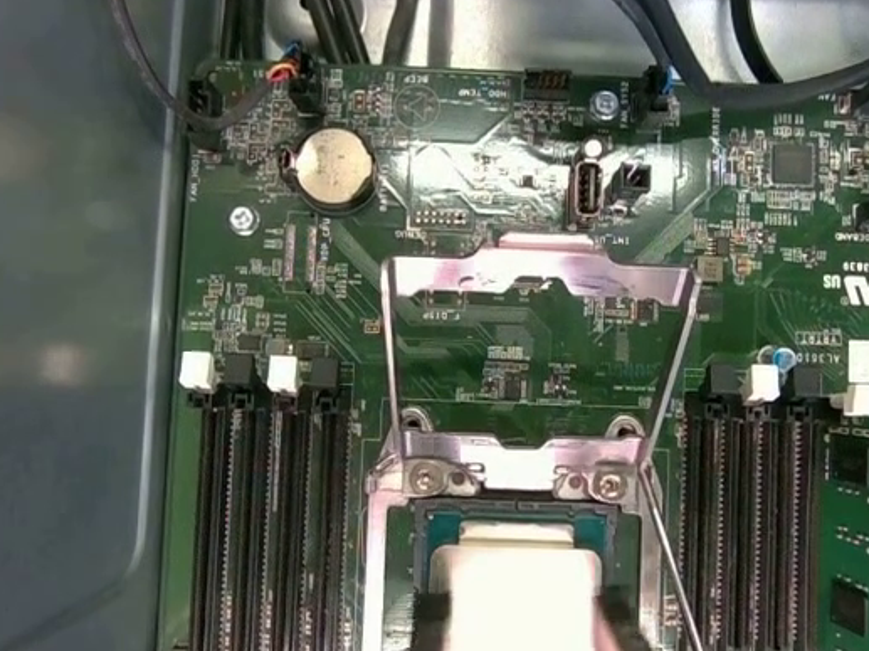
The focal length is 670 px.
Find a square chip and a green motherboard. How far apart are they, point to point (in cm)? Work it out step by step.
Square chip: at (792, 160), depth ≈ 17.9 cm
Green motherboard: at (844, 238), depth ≈ 17.9 cm
Offset across the image ≈ 2.5 cm
Depth offset = 17.9 - 17.9 = 0.0 cm
Total distance = √(offset across the image² + depth offset²) = √(2.5² + 0.0²) = 2.5 cm
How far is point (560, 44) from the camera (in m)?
0.194
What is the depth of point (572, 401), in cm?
17.5
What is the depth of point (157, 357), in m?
0.167
